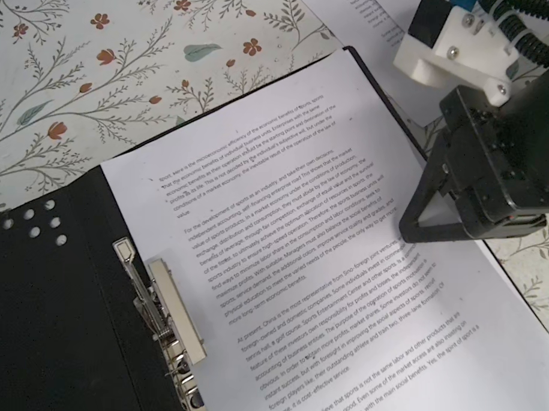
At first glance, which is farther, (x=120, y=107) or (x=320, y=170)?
(x=120, y=107)

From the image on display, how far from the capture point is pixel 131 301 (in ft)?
0.959

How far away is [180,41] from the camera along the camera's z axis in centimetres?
37.9

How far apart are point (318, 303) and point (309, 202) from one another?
0.229ft

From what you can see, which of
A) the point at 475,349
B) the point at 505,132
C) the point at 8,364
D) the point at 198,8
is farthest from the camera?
the point at 198,8

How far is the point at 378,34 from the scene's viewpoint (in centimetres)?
35.4

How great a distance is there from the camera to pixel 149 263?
11.43 inches

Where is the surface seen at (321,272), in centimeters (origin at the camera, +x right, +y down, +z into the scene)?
(3.4, 4.4, 27.9)

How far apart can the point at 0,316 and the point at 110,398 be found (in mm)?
97

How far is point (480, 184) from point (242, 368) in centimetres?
17.9

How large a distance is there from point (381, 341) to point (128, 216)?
197mm

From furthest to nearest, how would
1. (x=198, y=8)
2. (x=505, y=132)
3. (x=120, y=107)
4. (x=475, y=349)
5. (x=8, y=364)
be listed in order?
(x=198, y=8) > (x=120, y=107) > (x=8, y=364) > (x=475, y=349) > (x=505, y=132)

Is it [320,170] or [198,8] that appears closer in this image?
[320,170]

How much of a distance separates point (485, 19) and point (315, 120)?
140mm

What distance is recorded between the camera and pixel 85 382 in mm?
278

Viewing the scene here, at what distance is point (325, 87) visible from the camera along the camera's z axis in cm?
33.4

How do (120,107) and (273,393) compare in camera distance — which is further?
(120,107)

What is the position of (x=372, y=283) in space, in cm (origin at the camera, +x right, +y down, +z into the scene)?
(7.0, 5.1, 27.2)

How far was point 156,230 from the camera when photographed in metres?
0.303

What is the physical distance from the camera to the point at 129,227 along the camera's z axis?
30.6cm

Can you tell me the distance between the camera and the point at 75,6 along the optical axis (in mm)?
410

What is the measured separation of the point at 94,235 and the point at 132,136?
8.1 cm

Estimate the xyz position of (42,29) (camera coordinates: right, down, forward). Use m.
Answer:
(-0.203, -0.147, 0.403)
